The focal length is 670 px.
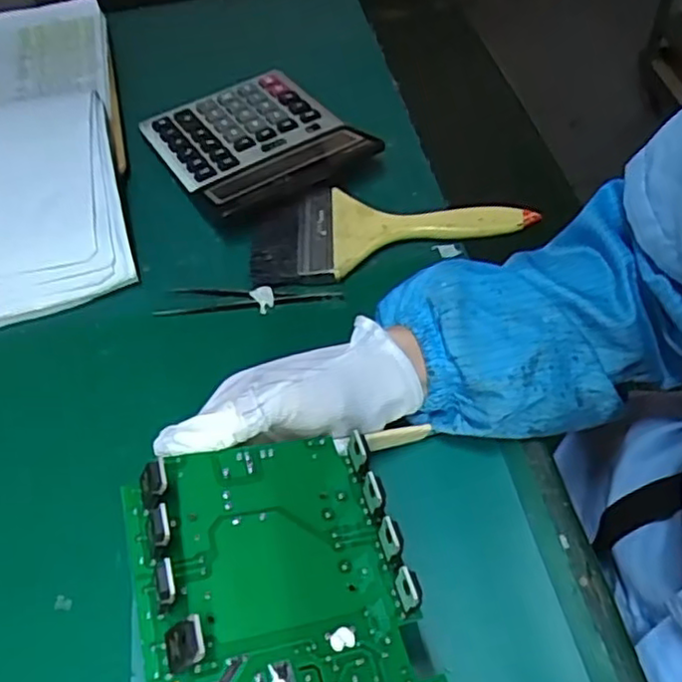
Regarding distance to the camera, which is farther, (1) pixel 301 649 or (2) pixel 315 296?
(2) pixel 315 296

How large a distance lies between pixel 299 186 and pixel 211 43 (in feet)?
1.178

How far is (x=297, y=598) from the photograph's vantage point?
280 mm

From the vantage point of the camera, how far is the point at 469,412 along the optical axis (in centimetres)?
37.6

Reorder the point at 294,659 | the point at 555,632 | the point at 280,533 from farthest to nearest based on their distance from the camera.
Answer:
the point at 555,632
the point at 280,533
the point at 294,659

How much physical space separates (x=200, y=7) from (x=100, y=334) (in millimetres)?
446

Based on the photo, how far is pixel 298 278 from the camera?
47.3 centimetres

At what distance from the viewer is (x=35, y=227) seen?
0.480 metres

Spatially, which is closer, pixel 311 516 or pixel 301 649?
pixel 301 649

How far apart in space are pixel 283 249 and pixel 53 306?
16.9 cm

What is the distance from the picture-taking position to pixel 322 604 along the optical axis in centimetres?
28.2

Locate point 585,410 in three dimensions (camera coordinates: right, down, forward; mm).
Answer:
(143, 41, 392)

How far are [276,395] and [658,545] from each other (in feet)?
0.844

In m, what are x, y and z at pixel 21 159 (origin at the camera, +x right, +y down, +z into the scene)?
(-0.238, -0.135, 0.496)

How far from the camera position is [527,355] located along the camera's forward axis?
1.198ft

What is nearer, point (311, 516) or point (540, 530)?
point (311, 516)

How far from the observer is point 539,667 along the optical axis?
0.321 meters

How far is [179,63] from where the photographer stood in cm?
79.0

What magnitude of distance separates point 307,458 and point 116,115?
430mm

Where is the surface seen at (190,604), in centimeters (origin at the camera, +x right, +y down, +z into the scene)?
(-6.0, 10.6, 26.8)

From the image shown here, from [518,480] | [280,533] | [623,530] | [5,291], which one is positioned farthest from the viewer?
[5,291]

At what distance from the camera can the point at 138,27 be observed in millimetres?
744

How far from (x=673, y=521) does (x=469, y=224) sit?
23.9 cm
